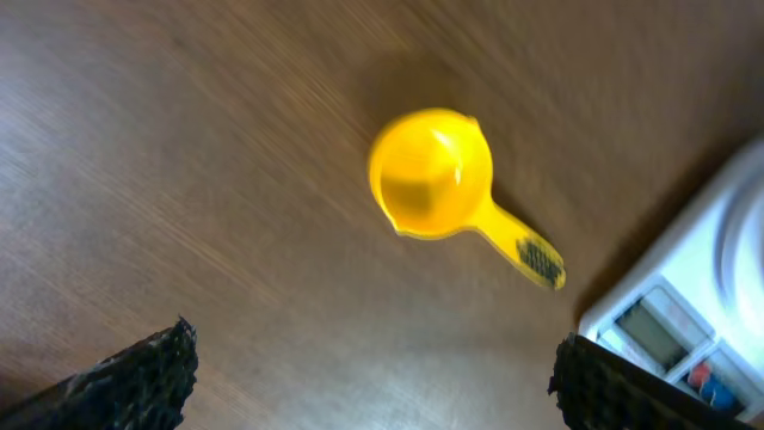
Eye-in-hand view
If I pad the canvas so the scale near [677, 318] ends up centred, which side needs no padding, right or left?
left
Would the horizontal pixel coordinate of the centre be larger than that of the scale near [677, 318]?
no
